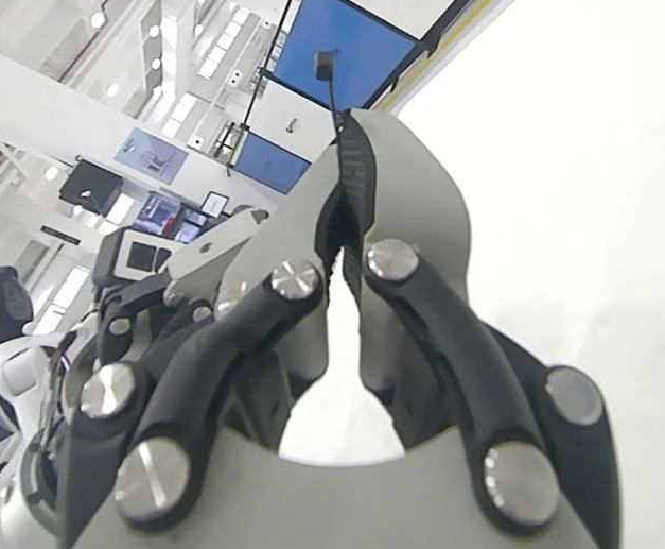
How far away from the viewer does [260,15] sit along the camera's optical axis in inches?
219.72

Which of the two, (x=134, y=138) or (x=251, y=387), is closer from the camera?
(x=251, y=387)

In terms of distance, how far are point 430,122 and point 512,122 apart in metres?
0.207

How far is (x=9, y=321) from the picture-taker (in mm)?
1713

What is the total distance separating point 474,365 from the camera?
0.246 ft

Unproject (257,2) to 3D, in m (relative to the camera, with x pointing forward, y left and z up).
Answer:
(5.540, 0.937, 3.495)

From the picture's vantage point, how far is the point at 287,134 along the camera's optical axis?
14.625 ft

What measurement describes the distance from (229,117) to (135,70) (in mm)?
1429

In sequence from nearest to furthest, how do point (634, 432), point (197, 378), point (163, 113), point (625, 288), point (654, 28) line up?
point (197, 378) < point (634, 432) < point (625, 288) < point (654, 28) < point (163, 113)

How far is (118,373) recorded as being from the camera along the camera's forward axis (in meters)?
0.079

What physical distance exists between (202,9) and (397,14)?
4.026 m

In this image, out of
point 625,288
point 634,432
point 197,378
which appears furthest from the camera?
point 625,288

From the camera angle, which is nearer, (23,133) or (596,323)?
(596,323)

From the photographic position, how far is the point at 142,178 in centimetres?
461.2

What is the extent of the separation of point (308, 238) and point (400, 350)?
29 millimetres

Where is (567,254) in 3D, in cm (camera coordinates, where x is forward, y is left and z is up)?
(25.9, -13.0, 1.3)

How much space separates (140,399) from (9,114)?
5045 mm

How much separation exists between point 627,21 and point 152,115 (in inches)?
258.27

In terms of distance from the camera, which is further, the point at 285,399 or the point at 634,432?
the point at 634,432

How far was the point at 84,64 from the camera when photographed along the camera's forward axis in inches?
214.53

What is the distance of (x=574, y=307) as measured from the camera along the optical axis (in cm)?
24.4

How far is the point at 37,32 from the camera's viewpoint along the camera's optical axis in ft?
15.806

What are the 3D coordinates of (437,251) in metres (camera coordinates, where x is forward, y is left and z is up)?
(0.097, -0.022, 0.006)
